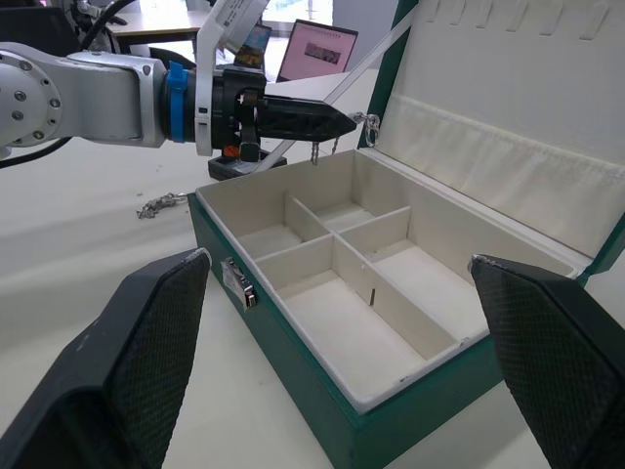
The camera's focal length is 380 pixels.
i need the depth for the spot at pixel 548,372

The spot at pixel 548,372 sits about 7.2 centimetres away.

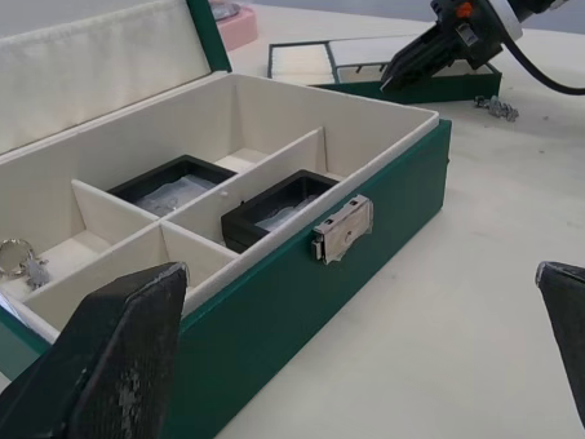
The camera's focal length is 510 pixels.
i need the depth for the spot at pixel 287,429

The spot at pixel 287,429 sits about 19.4 centimetres away.

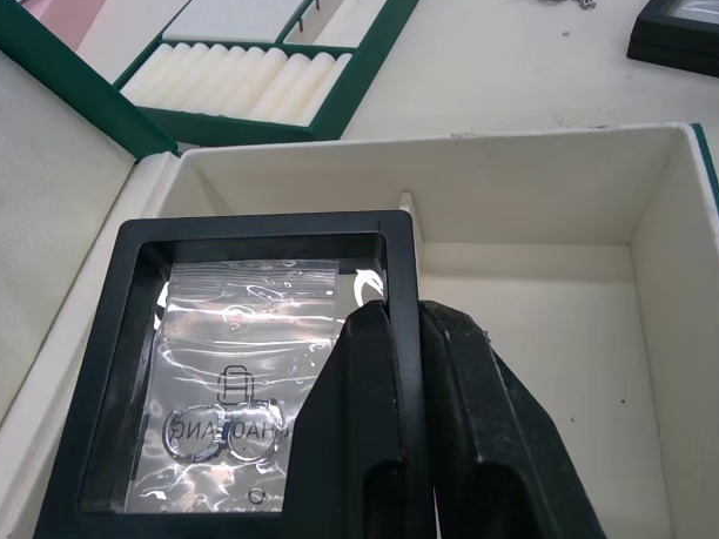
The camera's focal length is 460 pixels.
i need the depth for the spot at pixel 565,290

The spot at pixel 565,290 sits about 16.6 centimetres away.

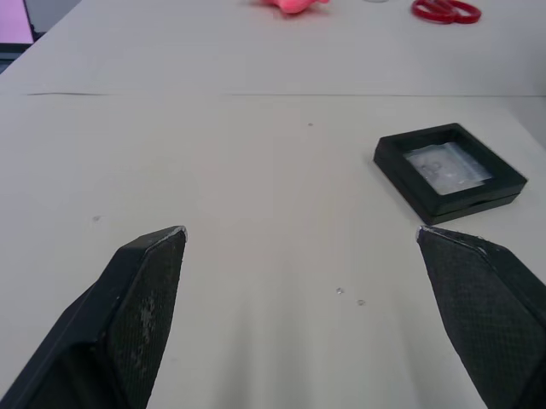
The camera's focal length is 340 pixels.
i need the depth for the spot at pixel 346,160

The spot at pixel 346,160 sits about 25.1 centimetres away.

